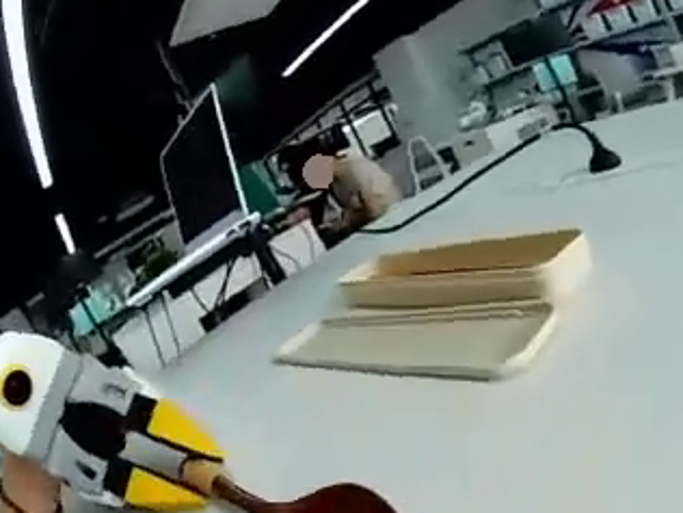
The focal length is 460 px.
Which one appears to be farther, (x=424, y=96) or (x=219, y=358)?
(x=424, y=96)

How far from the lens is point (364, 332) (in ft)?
1.053

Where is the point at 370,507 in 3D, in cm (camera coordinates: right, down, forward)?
(0.7, 7.4, 12.1)

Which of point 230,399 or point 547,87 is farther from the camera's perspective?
point 547,87

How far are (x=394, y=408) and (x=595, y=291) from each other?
0.385 feet

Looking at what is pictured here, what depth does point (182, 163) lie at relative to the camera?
89.0 centimetres

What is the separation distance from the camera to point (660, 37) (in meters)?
3.361

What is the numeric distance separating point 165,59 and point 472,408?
942 millimetres

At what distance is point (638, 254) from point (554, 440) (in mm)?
144

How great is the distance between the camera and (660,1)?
3107mm

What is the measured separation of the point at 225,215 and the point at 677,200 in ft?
2.226

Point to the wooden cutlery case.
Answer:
(472, 269)

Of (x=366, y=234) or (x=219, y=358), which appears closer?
(x=219, y=358)

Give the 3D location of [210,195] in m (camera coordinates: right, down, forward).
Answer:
(-0.241, -0.116, 0.815)

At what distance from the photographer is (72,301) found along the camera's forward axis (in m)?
3.795

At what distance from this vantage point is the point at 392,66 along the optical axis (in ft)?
17.983

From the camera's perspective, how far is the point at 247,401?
31.3cm

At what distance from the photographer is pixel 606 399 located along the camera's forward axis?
0.131 meters
